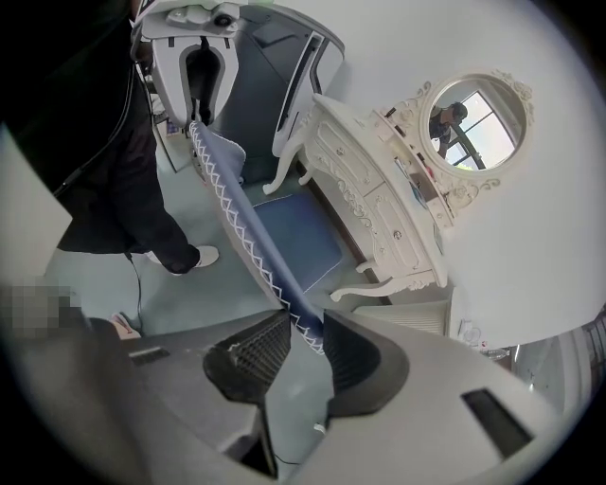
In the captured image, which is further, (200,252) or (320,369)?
(320,369)

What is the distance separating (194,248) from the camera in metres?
0.668

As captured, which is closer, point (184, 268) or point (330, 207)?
point (184, 268)

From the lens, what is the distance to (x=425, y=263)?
466 millimetres

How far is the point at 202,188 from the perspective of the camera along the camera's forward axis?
847mm

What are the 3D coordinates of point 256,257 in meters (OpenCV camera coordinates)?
(-0.041, 0.012, 0.113)

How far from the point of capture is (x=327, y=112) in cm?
46.1

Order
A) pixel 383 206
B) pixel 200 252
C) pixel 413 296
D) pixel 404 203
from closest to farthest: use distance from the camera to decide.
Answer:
pixel 404 203
pixel 383 206
pixel 200 252
pixel 413 296

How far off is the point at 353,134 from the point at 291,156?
41.2 cm

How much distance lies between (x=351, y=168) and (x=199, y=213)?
3.041ft

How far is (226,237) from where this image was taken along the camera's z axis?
836mm

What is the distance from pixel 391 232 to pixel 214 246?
0.941m

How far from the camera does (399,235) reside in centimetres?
50.0

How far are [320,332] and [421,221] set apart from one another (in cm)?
58.7

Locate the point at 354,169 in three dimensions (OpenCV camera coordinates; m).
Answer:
(0.197, -0.298, 0.529)

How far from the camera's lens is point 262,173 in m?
0.961

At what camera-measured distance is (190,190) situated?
80.5 centimetres
